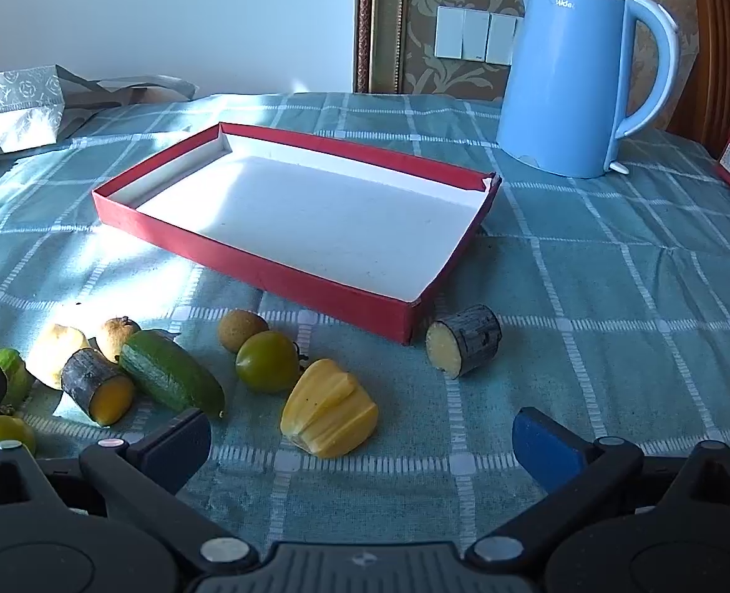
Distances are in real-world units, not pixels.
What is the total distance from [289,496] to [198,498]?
0.05 meters

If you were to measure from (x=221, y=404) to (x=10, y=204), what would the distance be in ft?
1.36

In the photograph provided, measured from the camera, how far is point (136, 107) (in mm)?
645

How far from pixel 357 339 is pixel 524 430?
17.9 centimetres

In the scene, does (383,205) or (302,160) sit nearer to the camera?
(383,205)

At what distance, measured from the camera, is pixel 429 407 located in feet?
0.84

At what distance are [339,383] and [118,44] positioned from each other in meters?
0.83

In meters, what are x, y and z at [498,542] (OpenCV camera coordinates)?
(0.019, 0.034, 0.057)

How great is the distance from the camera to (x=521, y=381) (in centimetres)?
27.1

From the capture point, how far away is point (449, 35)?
0.67 m

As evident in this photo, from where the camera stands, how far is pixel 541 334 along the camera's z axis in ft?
0.98

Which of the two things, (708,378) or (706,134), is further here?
(706,134)

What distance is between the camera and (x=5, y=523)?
1.92 inches

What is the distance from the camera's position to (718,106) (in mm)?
629

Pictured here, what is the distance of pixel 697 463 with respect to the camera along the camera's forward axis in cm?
6.9

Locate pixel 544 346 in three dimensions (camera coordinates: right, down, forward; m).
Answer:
(0.118, 0.033, 0.293)

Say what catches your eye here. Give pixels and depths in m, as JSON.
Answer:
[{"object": "blue kettle", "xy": [573, 79], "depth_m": 0.437}, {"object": "checked tablecloth", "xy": [586, 323], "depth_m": 0.312}, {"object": "red box", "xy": [267, 266], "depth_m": 0.297}]

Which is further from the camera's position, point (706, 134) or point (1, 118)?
point (706, 134)
